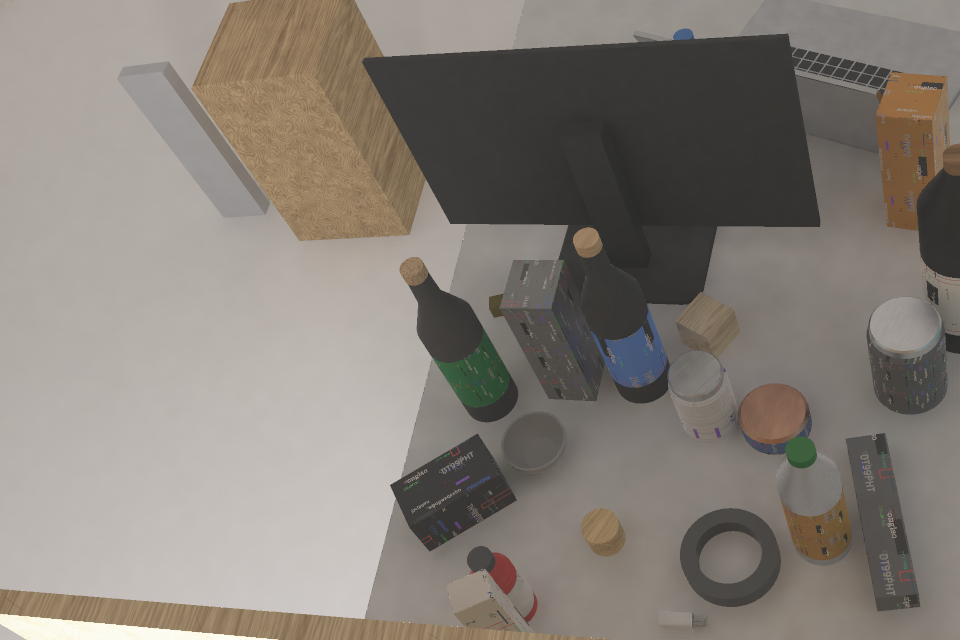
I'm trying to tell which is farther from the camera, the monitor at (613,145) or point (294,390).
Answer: Point (294,390).
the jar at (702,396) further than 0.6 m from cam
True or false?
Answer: True.
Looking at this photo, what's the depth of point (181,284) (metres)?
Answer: 3.30 m.
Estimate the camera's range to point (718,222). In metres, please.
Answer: 1.59 m.
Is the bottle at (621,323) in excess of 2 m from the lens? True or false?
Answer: False.
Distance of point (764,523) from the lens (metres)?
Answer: 1.38 m.
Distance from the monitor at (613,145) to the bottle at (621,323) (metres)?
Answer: 0.24 m.
